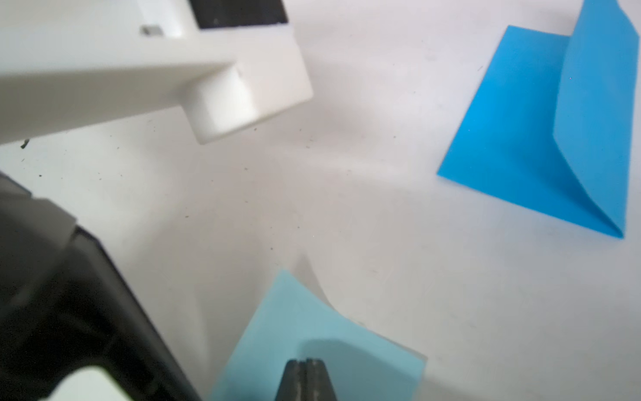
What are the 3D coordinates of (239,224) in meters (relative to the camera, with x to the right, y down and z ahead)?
(-0.039, 0.011, 0.138)

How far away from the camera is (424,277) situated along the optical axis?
11.3 centimetres

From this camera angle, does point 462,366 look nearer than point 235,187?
Yes

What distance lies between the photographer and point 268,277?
0.122 meters

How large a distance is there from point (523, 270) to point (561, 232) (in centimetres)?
2.2

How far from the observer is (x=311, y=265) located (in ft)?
0.401

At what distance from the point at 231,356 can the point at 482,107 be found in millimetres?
160

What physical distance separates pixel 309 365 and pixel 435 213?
0.077 meters

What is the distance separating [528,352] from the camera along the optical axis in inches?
3.81

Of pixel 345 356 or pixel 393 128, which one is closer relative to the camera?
pixel 345 356

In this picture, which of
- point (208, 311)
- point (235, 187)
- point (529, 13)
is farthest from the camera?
point (529, 13)

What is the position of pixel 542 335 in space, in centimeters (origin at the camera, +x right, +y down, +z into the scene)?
(7.1, 4.1, 9.9)

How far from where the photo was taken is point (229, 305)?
0.117 metres

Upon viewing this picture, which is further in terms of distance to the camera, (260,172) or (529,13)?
(529,13)

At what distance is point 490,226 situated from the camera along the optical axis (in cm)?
12.2

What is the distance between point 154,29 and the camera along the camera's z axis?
0.063m

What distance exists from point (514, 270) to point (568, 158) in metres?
0.039

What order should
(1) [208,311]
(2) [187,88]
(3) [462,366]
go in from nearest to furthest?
(2) [187,88] → (3) [462,366] → (1) [208,311]

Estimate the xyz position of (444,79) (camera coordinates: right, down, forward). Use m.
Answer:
(0.069, -0.063, 0.173)

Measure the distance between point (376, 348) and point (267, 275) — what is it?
0.050m

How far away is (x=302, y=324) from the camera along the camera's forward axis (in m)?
0.109

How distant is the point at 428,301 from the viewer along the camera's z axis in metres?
0.108

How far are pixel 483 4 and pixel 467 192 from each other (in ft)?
0.500
